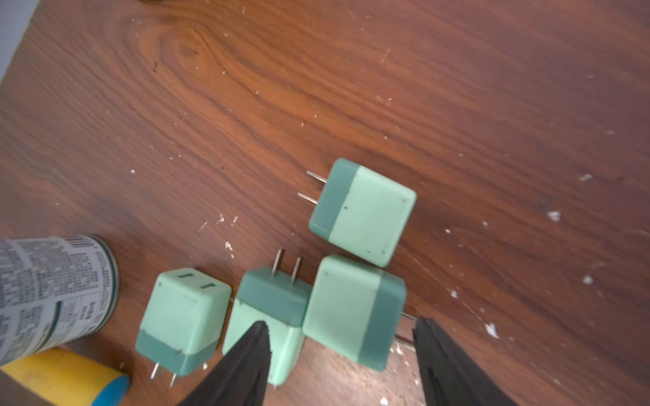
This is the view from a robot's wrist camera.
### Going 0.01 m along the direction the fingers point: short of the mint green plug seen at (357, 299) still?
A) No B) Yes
B

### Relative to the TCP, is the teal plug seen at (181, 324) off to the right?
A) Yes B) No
B

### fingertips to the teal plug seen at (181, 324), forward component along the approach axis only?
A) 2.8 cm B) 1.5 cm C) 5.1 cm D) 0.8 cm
A

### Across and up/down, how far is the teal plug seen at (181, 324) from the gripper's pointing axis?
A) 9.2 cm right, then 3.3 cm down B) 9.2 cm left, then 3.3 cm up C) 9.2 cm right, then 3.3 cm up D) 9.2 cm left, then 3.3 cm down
D

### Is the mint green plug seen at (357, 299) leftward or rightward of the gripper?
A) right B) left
A

